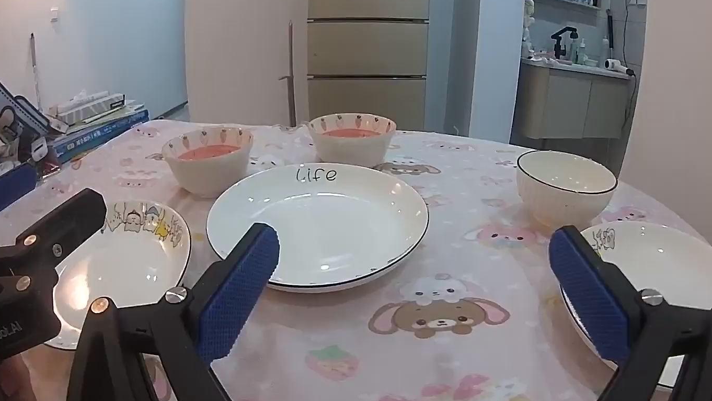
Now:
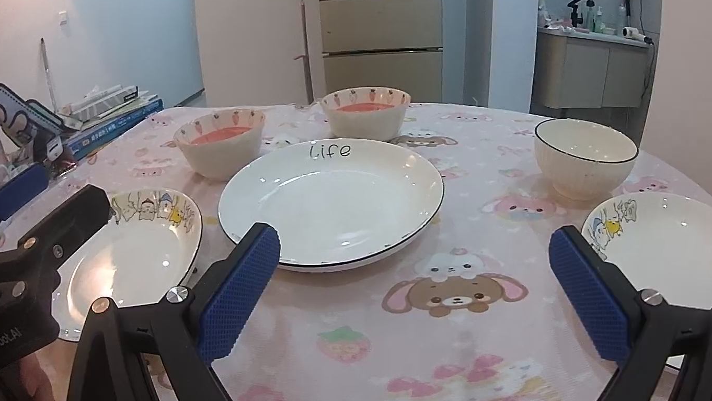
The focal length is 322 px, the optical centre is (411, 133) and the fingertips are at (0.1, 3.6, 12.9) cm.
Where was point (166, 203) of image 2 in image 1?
[153, 216]
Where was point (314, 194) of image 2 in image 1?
[302, 216]
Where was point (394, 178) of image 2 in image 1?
[380, 204]
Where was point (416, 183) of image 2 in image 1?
[402, 210]
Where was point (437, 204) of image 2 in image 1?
[422, 231]
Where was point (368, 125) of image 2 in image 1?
[354, 151]
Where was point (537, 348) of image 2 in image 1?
[520, 369]
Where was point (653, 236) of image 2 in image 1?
[631, 262]
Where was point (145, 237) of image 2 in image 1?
[131, 249]
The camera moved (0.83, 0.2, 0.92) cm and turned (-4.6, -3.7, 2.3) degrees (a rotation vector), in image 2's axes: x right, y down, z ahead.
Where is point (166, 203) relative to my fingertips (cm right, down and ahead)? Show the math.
In image 1: (153, 216)
Lens distortion: too large to triangulate
Depth by eye ≈ 24.0 cm
Right of the camera ≈ -23.7 cm
Down from the camera ≈ 6.8 cm
From the fingertips = (right, down, depth) - fingertips = (-23.7, 6.8, 24.0) - (0.1, 3.6, 12.9) = (-23.8, 3.2, 11.1) cm
Would the fingertips close on that exact spot? no
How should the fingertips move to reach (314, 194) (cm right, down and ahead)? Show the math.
In image 1: (302, 216)
Lens distortion: too large to triangulate
Depth by eye ≈ 30.1 cm
Right of the camera ≈ -9.4 cm
Down from the camera ≈ 6.0 cm
From the fingertips = (right, down, depth) - fingertips = (-9.4, 6.0, 30.1) - (0.1, 3.6, 12.9) = (-9.5, 2.4, 17.2) cm
Would the fingertips close on that exact spot? no
